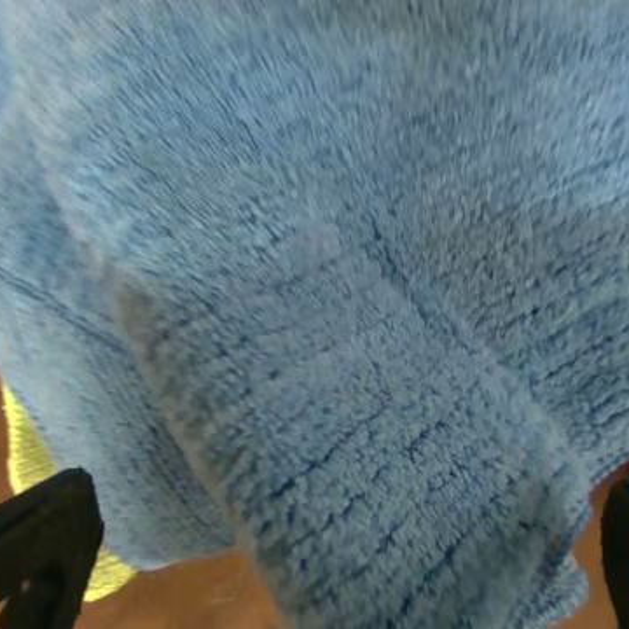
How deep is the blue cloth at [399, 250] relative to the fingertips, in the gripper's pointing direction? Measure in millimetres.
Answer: 35 millimeters
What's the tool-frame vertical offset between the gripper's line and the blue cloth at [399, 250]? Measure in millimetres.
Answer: 36 millimeters up
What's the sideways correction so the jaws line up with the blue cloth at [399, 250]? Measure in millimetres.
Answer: 10 millimeters right
